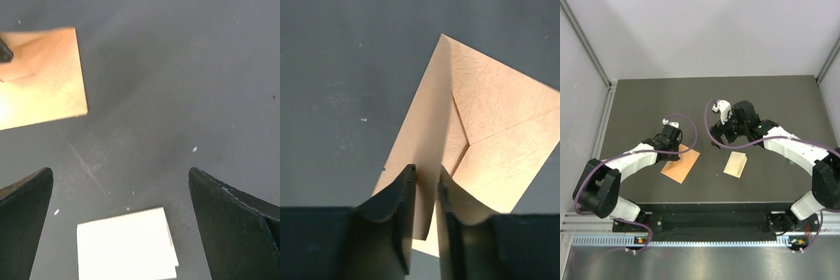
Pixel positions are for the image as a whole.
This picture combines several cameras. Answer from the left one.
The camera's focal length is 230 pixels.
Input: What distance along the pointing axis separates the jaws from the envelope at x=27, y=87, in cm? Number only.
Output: 16.1
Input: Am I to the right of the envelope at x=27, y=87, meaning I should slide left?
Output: yes
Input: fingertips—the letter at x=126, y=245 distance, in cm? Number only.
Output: 14.5
